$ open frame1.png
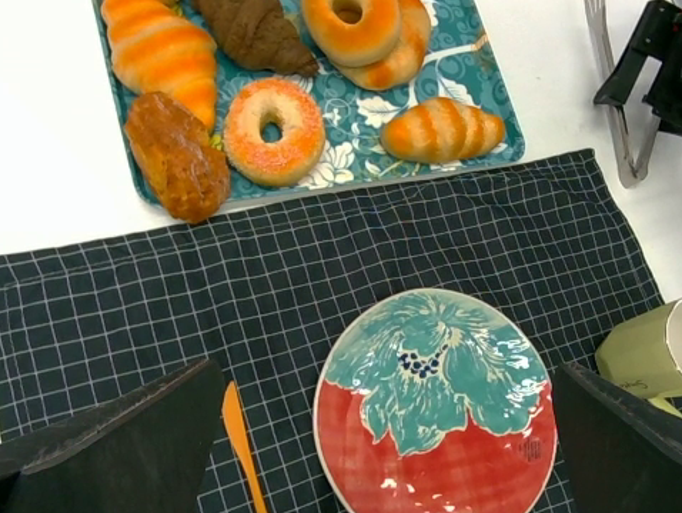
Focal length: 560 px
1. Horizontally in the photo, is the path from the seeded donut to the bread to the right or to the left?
right
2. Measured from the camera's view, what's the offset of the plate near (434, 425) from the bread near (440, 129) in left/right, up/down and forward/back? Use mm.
left: 8, down: 265 and back: 46
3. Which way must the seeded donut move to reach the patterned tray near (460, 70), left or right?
right
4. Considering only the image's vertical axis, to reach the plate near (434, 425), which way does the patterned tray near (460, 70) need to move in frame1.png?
down
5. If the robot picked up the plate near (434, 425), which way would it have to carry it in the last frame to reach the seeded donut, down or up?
up
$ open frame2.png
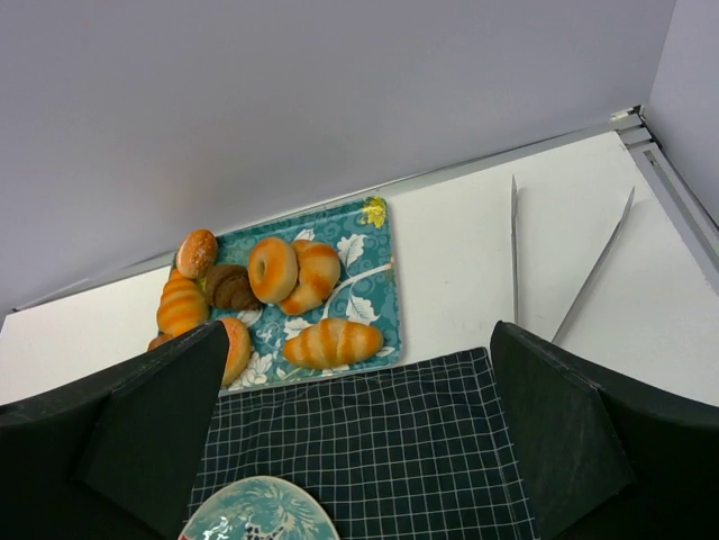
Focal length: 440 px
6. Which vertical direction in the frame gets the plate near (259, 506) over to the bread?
up
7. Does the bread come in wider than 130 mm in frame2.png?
No.
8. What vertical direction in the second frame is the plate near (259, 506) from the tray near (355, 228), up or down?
down
